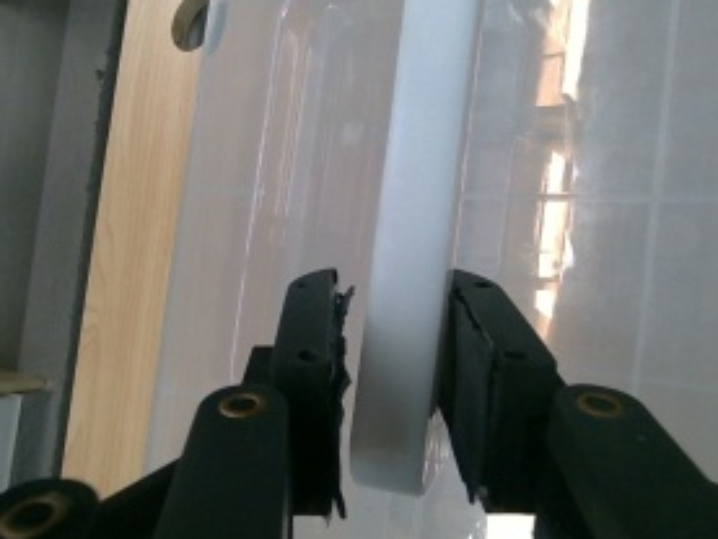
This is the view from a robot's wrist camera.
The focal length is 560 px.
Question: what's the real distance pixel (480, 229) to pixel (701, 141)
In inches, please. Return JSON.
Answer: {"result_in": 4.3}

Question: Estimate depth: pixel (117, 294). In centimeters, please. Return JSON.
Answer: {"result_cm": 45.1}

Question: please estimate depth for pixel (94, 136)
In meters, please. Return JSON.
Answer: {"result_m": 1.410}

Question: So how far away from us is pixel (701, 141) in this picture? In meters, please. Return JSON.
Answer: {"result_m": 0.272}

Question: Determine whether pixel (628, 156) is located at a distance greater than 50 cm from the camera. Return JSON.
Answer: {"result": false}

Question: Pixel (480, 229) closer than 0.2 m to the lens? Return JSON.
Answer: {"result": false}

